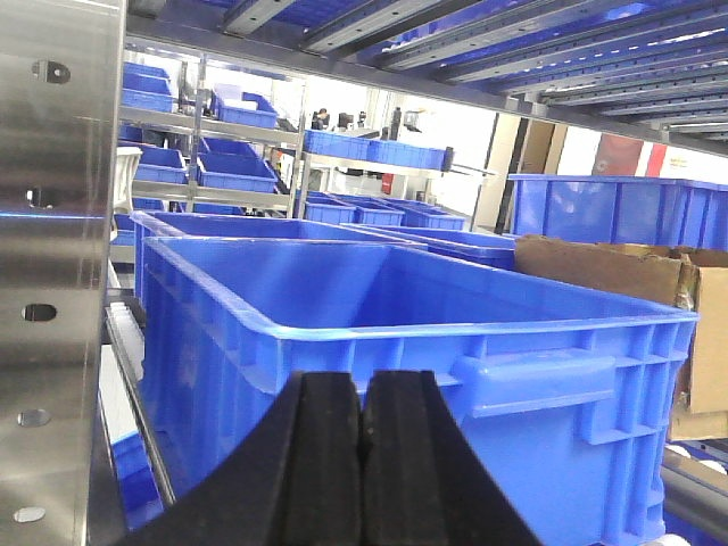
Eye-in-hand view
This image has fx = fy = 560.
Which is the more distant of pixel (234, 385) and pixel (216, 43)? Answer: Looking at pixel (234, 385) and pixel (216, 43), the one further back is pixel (216, 43).
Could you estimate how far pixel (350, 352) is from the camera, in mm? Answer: Pixel (350, 352) lies at roughly 255 millimeters from the camera.
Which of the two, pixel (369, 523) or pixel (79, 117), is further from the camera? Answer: Depth comparison of pixel (369, 523) and pixel (79, 117): the farther is pixel (79, 117).
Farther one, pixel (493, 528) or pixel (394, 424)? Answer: In terms of distance to the camera, between pixel (493, 528) and pixel (394, 424) the larger belongs to pixel (394, 424).
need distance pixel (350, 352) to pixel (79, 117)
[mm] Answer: The 3D distance between pixel (350, 352) and pixel (79, 117) comes to 148 millimeters.
